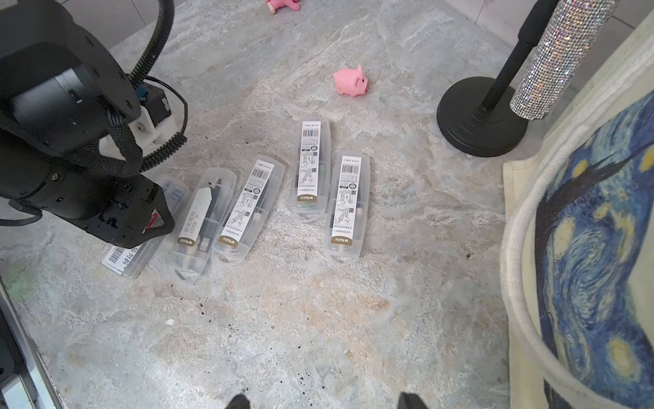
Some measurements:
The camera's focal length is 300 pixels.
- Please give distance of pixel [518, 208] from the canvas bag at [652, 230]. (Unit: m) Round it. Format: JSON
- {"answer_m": 0.08}
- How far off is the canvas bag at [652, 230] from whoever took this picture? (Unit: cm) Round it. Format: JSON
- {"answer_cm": 15}
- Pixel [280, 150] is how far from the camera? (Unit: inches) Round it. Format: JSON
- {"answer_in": 17}
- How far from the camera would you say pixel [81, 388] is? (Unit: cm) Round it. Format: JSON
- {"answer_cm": 30}
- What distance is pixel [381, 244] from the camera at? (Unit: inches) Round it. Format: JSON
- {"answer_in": 14}
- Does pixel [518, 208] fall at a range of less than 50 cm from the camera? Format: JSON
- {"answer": true}
